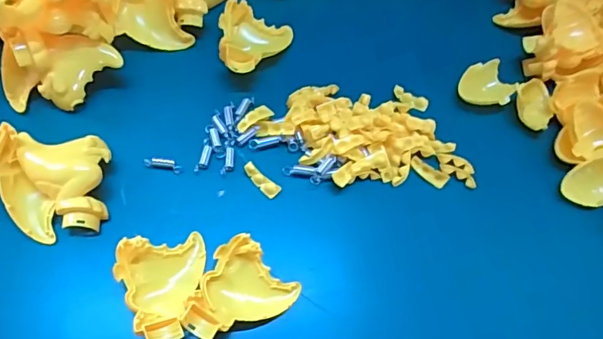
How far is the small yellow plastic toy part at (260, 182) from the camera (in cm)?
33.8
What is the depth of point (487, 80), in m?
0.370
